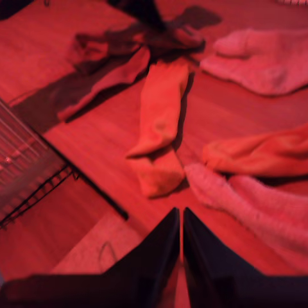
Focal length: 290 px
- What's the z-distance of the pale pink sock at (x=287, y=52) from the camera? Reply in plain English.
- The pale pink sock at (x=287, y=52) sits about 365 mm away.
- What's the distance to the orange sock at (x=160, y=123) from the camera position? Reply in plain English.
- About 361 mm from the camera.
- need distance point (x=93, y=233) to the pale pink sock at (x=287, y=52)
Reply in plain English.
- It's about 1059 mm.
- Could you estimate how far point (x=20, y=267) is from the camera? Reply in plain English.
- Roughly 1240 mm from the viewpoint.
- Compute the depth difference, point (x=93, y=233) minus point (x=206, y=26). Reply in plain English.
- 732 mm more distance.
- What's the as-the-crow-flies distance from the orange sock at (x=160, y=123) to point (x=298, y=54)? Reply in plain English.
- I'd say 198 mm.
